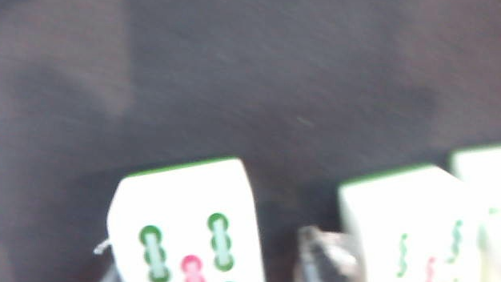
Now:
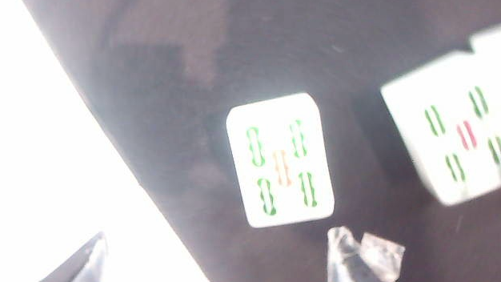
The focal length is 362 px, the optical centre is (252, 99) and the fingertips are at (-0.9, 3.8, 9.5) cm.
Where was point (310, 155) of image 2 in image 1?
[237, 268]
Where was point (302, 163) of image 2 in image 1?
[226, 278]
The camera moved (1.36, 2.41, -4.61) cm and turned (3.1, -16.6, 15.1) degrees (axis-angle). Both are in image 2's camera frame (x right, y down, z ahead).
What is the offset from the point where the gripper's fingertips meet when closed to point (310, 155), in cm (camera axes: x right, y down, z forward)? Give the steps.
Same point in image 1: (237, 268)
Lens distortion: small
With the camera's turn undone = (237, 268) rotated by (-3.1, 16.6, -15.1) degrees = (396, 285)
Shift in y = 285 - 155 = 130 px
Pixels from centre = 285 - 99 = 186 px
Depth = (focal length * move down - pixels from centre * move ahead) / shift = (362 * 2.41 - 186 * (-4.61)) / 130 = (872.42 - (-857.46)) / 130 = 1729.88 / 130 = 13.3 cm
Right of the camera = (x - centre x) * depth / focal length = (310 - 252) * 13.3 / 362 = 2.1 cm
Down from the camera = (y - centre y) * depth / focal length = (155 - 99) * 13.3 / 362 = 2.1 cm
Offset = (right, down, depth) - fingertips = (2.1, 2.1, 13.3) - (-0.9, 3.8, 9.5) = (3.0, -1.7, 3.8) cm
Between the fingers? no
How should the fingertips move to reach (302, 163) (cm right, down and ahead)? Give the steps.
Same point in image 1: (226, 278)
Lens distortion: small
With the camera's turn undone = (226, 278) rotated by (-3.1, 16.6, -15.1) degrees = (386, 297)
Shift in y = 297 - 163 = 134 px
Pixels from centre = 297 - 99 = 198 px
Depth = (focal length * move down - pixels from centre * move ahead) / shift = (362 * 2.41 - 198 * (-4.61)) / 134 = (872.42 - (-912.78)) / 134 = 1785.2 / 134 = 13.3 cm
Right of the camera = (x - centre x) * depth / focal length = (302 - 252) * 13.3 / 362 = 1.8 cm
Down from the camera = (y - centre y) * depth / focal length = (163 - 99) * 13.3 / 362 = 2.4 cm
Offset = (right, down, depth) - fingertips = (1.8, 2.4, 13.3) - (-0.9, 3.8, 9.5) = (2.7, -1.4, 3.8) cm
Between the fingers? no
